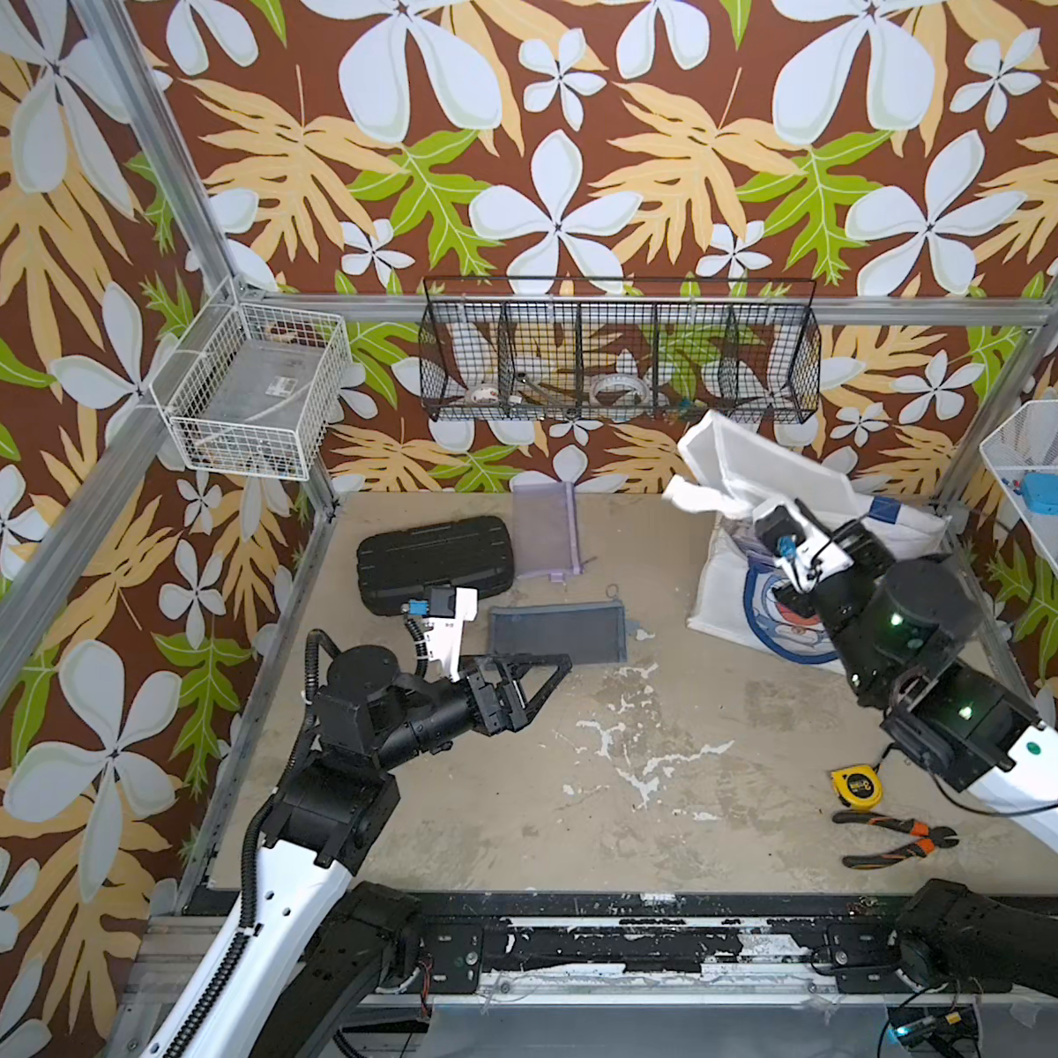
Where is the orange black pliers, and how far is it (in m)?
(924, 838), 0.840 m
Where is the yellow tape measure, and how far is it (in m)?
(856, 786), 0.865 m
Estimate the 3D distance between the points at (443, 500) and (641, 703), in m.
0.567
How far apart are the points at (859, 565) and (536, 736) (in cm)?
55.0
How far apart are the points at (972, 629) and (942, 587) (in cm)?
3.6
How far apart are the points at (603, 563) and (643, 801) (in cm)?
41.7
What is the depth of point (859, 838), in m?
0.850
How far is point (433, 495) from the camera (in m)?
1.261
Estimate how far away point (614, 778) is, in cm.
89.9
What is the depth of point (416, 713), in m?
0.583
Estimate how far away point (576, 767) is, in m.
0.915
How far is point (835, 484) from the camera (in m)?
0.718
